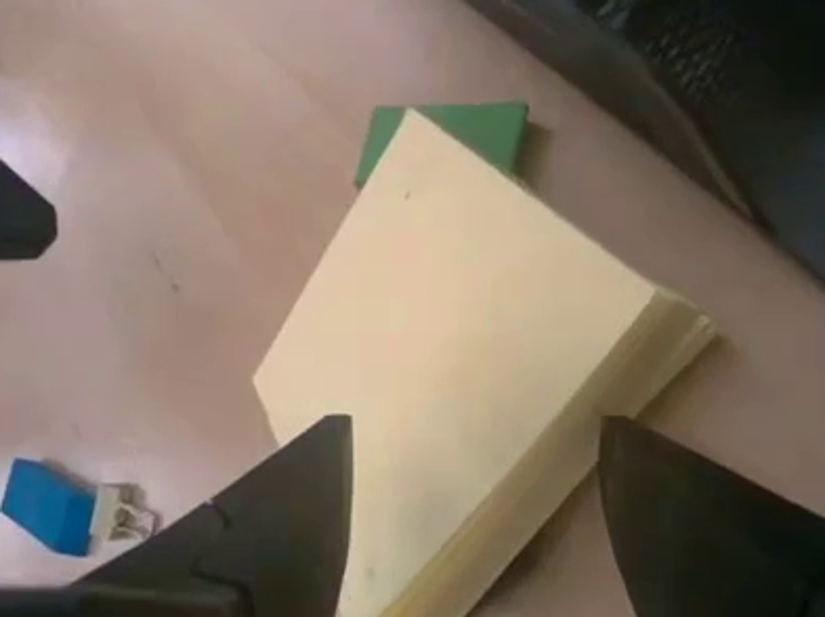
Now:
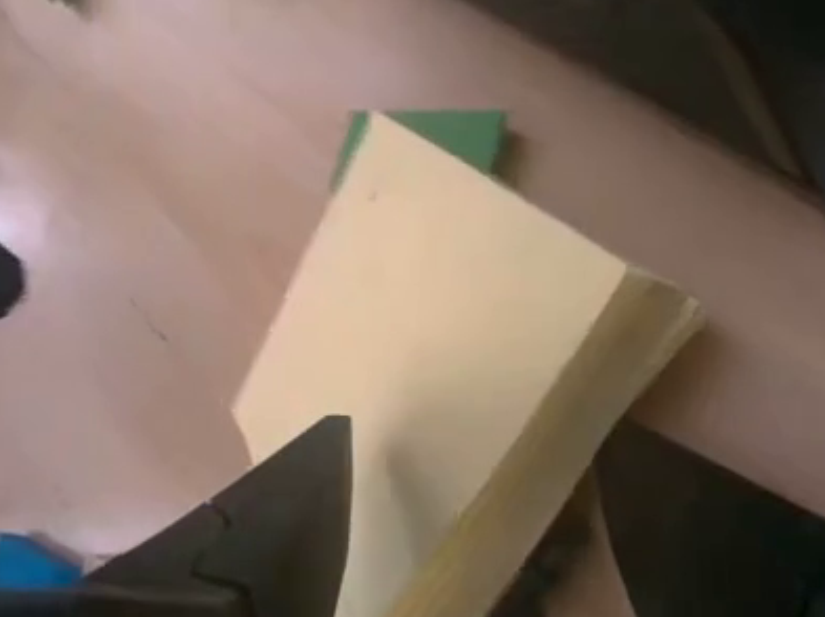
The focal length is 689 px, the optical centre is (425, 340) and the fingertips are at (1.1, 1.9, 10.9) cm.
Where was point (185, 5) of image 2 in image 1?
out of view
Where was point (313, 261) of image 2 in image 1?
[341, 246]
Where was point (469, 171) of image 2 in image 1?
[501, 178]
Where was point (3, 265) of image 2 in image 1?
[40, 211]
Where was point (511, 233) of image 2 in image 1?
[544, 247]
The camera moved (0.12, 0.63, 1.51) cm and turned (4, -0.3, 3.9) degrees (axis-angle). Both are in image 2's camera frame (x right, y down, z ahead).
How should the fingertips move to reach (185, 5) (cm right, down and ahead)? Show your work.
In image 1: out of view, so can't triangulate
Depth ~ 23.6 cm
Right of the camera = (x - centre x) * depth / focal length = (185 - 425) * 23.6 / 689 = -8.2 cm
Down from the camera = (y - centre y) * depth / focal length = (5 - 340) * 23.6 / 689 = -11.5 cm
From the fingertips = (right, down, depth) - fingertips = (-8.2, -11.5, 23.6) - (1.1, 1.9, 10.9) = (-9.3, -13.4, 12.7) cm
Would closing now pinch that exact spot? no
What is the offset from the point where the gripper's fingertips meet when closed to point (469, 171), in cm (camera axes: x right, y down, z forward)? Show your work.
In image 1: (501, 178)
Lens distortion: small
With the camera's turn undone = (501, 178) rotated by (-4, 0.3, -3.9) degrees = (494, 223)
Disparity in y = 223 - 171 = 52 px
Pixels from centre = 223 - 340 = -117 px
Depth = (focal length * move down - pixels from centre * move ahead) / disparity = (689 * 0.63 - (-117) * 1.51) / 52 = (434.07 - (-176.67)) / 52 = 610.74 / 52 = 11.7 cm
Right of the camera = (x - centre x) * depth / focal length = (469 - 425) * 11.7 / 689 = 0.7 cm
Down from the camera = (y - centre y) * depth / focal length = (171 - 340) * 11.7 / 689 = -2.9 cm
From the fingertips = (right, down, depth) - fingertips = (0.7, -2.9, 11.7) - (1.1, 1.9, 10.9) = (-0.4, -4.8, 0.8) cm
Would closing now pinch that exact spot? no
